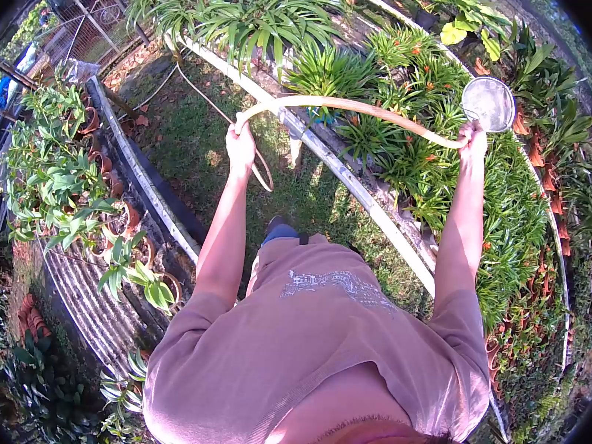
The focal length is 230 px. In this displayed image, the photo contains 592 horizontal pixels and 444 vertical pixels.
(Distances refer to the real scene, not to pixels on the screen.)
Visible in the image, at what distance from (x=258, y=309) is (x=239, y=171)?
0.948 ft

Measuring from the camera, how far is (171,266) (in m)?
0.82

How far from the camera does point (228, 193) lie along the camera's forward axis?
0.44 metres

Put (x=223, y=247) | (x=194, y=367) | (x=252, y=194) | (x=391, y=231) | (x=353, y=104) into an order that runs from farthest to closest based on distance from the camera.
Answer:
1. (x=252, y=194)
2. (x=391, y=231)
3. (x=223, y=247)
4. (x=353, y=104)
5. (x=194, y=367)

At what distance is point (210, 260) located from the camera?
0.39m

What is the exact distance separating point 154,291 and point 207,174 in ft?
3.42

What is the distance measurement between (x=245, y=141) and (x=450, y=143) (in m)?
0.42

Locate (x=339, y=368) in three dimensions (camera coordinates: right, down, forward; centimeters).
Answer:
(3.8, 12.3, 16.0)

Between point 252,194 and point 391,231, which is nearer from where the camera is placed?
point 391,231

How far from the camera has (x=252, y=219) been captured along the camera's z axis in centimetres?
144.1

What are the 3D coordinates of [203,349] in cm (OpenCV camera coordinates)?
(-9.6, 13.4, 19.8)

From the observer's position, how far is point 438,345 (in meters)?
0.22

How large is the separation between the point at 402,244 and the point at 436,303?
0.56 meters

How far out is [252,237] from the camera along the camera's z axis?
1.45 m

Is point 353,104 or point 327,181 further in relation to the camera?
point 327,181

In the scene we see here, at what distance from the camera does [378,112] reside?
29.9 centimetres

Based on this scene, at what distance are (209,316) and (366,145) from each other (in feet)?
2.21

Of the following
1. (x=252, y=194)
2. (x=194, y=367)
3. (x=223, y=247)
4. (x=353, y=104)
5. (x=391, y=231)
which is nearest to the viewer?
(x=194, y=367)

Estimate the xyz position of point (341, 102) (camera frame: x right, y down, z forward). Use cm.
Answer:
(6.8, -17.7, 30.0)

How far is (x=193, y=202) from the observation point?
1441 mm

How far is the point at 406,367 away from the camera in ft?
0.57

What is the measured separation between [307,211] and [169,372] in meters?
1.34
